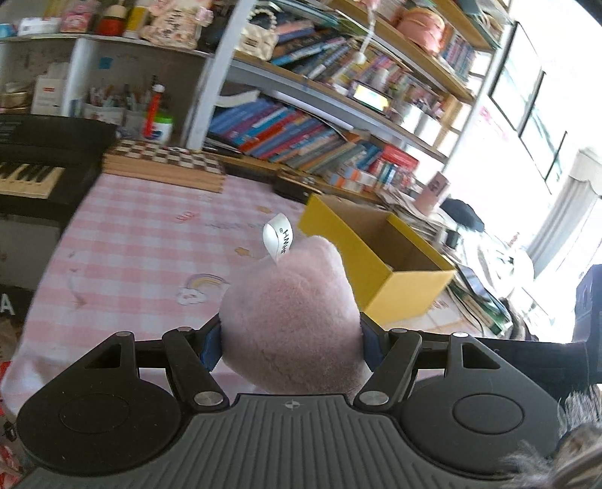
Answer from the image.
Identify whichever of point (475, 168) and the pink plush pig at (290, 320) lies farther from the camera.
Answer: Point (475, 168)
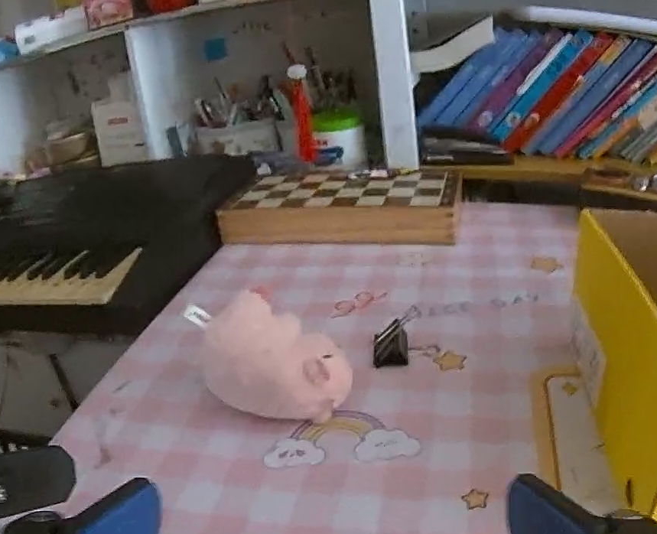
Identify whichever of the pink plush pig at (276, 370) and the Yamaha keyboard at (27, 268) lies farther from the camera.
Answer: The Yamaha keyboard
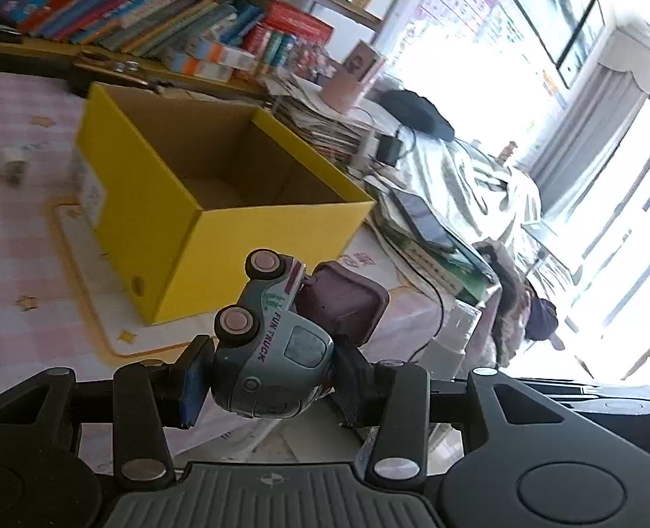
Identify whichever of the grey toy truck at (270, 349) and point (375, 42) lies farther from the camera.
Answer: Point (375, 42)
